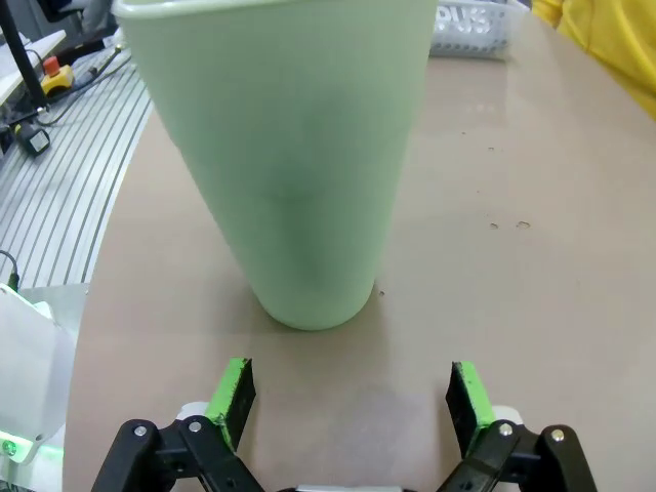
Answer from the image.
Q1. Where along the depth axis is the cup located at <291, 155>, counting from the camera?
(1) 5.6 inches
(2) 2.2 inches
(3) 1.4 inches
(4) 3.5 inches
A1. 4

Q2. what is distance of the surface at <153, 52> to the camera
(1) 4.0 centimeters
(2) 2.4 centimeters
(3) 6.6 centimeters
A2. 3

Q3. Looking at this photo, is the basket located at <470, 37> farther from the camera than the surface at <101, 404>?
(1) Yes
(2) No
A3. 1

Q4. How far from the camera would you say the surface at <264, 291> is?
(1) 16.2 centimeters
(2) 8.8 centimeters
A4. 1

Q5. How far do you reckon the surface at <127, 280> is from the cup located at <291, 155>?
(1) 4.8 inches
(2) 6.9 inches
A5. 2

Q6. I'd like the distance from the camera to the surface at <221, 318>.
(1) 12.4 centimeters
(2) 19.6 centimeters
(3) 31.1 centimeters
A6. 2

